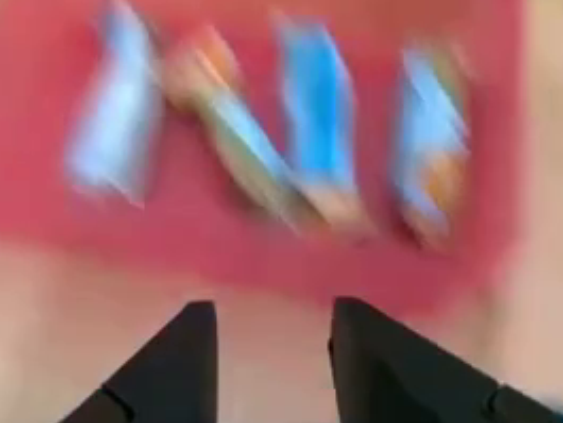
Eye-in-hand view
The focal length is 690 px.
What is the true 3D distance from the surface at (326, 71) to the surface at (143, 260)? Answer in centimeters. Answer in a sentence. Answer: The distance of the surface at (326, 71) from the surface at (143, 260) is about 13.4 cm.
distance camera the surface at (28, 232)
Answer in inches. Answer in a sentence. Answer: The camera sees the surface at (28, 232) at a depth of 12.0 in.
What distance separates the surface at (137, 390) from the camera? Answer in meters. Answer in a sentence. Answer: From the viewpoint of this photo, the surface at (137, 390) is 0.073 m away.
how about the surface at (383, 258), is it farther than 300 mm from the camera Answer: No
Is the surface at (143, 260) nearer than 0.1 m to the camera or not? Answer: No
